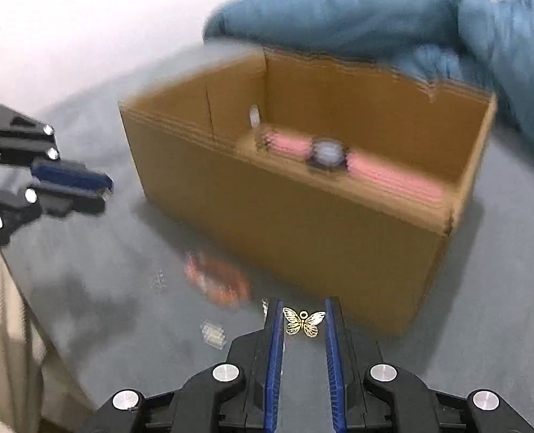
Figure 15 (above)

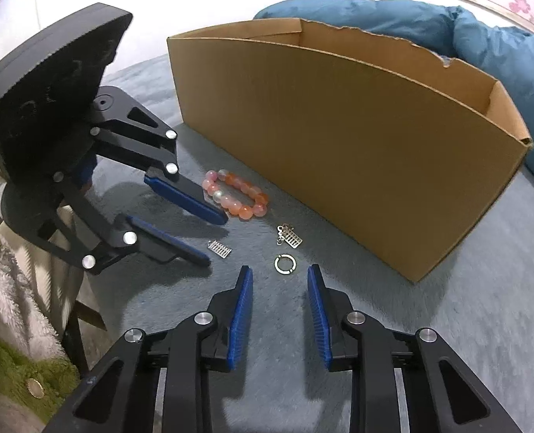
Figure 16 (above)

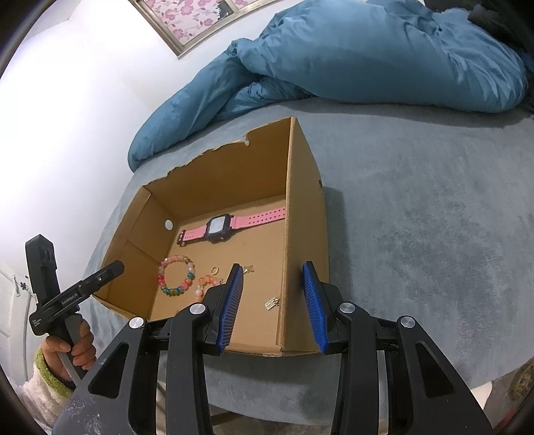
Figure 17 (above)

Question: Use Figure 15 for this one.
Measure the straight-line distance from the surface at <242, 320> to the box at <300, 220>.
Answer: About 0.094 meters, straight-line.

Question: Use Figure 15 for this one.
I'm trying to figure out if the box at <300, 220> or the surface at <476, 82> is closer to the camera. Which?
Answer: The closer one is the box at <300, 220>.

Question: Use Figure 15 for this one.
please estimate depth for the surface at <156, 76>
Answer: Around 0.769 meters.

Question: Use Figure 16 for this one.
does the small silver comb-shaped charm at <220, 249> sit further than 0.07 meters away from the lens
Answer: Yes

